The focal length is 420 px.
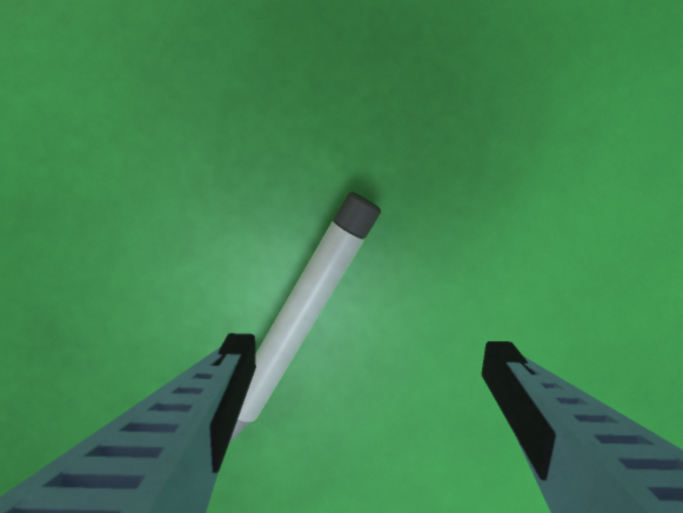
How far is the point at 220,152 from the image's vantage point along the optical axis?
165 mm

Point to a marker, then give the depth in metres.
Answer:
(307, 301), 0.168 metres

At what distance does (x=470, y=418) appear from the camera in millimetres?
202

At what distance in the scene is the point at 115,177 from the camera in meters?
0.17

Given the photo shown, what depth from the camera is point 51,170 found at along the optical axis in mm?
165

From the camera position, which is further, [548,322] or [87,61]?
[548,322]

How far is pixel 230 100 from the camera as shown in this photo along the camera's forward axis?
0.526 feet

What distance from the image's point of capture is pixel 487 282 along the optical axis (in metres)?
0.18

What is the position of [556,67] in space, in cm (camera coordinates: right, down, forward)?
(8.2, -7.2, 16.0)

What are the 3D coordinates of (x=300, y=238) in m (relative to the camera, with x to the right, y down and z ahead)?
(-0.017, -0.008, 0.176)

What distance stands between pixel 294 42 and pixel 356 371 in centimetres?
13.9

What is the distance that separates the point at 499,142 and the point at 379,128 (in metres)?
0.05

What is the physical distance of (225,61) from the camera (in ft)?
0.51

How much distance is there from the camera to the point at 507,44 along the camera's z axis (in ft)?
0.52

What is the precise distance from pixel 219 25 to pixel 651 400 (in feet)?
0.83

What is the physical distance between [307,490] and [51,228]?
0.17 meters
